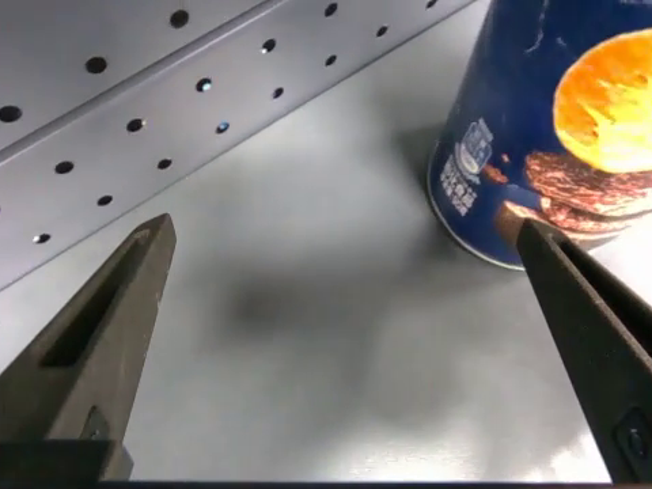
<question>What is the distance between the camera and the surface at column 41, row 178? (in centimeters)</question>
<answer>Approximately 14.1 cm.</answer>
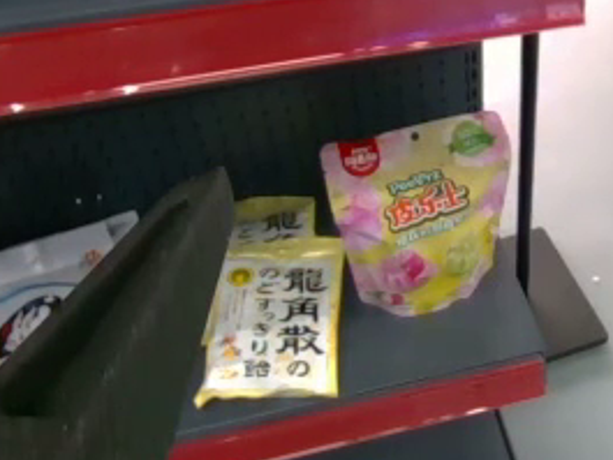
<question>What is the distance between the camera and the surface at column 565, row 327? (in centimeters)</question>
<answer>Approximately 138.3 cm.</answer>
